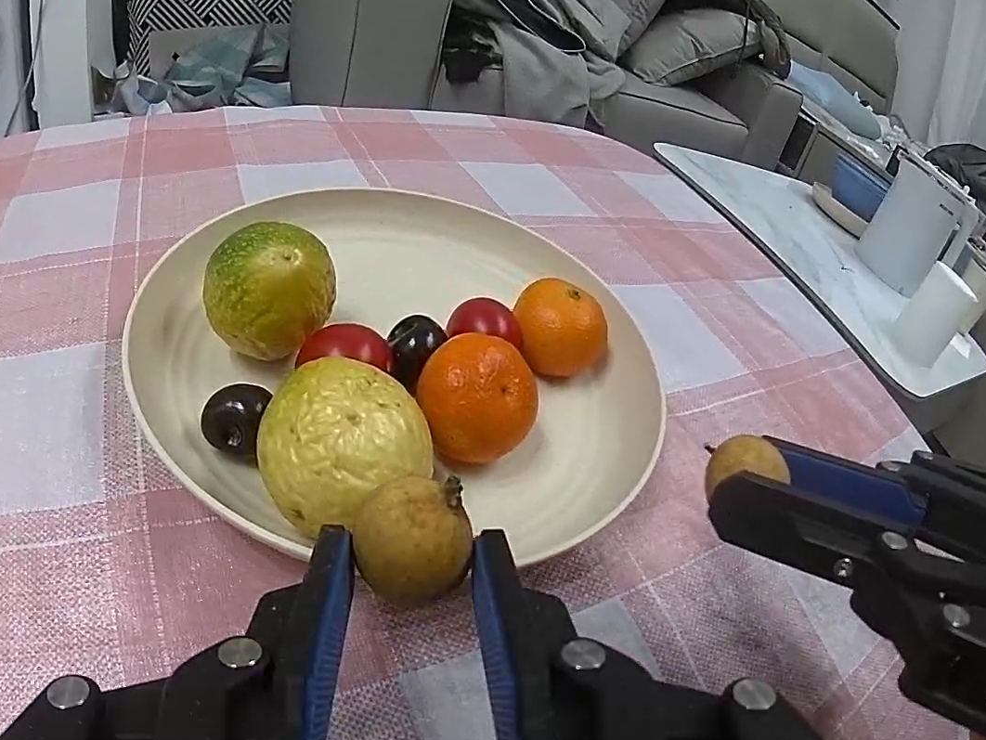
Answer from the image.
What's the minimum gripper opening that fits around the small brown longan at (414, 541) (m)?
0.025 meters
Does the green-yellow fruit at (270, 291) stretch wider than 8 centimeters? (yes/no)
No
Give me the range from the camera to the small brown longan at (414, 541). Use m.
0.111 meters
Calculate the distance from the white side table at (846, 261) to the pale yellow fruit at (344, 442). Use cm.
93.6 centimeters
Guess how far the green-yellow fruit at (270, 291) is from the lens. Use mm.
173 millimeters
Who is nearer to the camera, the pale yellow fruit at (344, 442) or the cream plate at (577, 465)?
The pale yellow fruit
